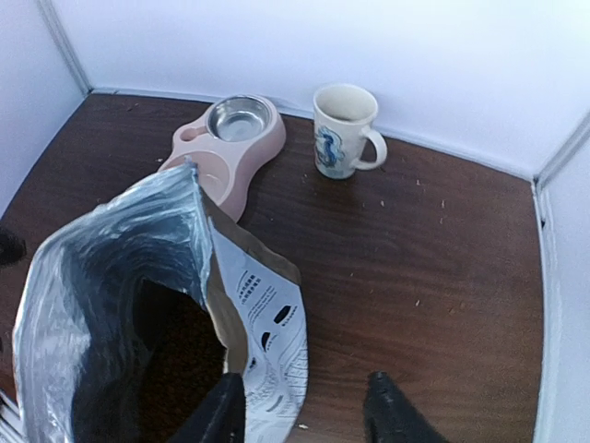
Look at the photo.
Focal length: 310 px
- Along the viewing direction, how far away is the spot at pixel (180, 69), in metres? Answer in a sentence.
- The z-distance from the camera to the spot at pixel (180, 69) is 0.600 m.
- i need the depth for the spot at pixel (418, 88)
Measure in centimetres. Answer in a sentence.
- The camera is separated from the spot at pixel (418, 88) by 50.4 cm.
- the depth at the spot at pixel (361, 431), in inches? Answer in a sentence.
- The z-distance from the camera to the spot at pixel (361, 431) is 13.2 in.
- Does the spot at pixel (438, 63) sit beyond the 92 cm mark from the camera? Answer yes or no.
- No.
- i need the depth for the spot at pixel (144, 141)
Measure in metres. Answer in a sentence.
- The range from the camera to the spot at pixel (144, 141) is 0.573 m.
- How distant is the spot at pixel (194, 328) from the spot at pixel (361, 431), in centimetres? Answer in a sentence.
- The spot at pixel (361, 431) and the spot at pixel (194, 328) sit about 25.9 cm from each other.
